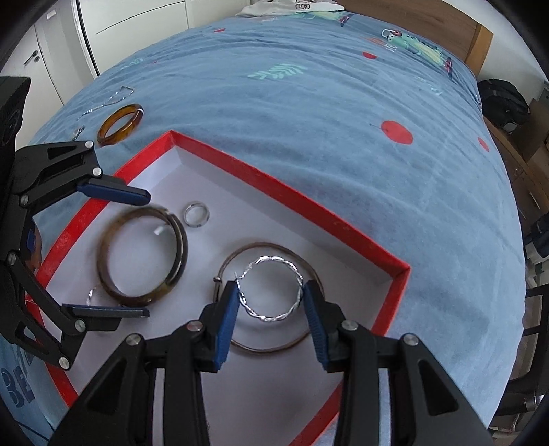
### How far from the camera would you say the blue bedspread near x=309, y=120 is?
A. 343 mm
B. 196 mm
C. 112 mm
B

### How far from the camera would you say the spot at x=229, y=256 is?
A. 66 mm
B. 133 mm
B

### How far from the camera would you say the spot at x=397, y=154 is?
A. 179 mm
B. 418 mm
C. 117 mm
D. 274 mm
A

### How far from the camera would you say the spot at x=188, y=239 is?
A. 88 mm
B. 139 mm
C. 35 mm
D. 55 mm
B

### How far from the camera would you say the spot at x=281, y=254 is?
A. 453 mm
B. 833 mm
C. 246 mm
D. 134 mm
D

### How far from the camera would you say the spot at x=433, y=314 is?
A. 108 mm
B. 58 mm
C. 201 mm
A

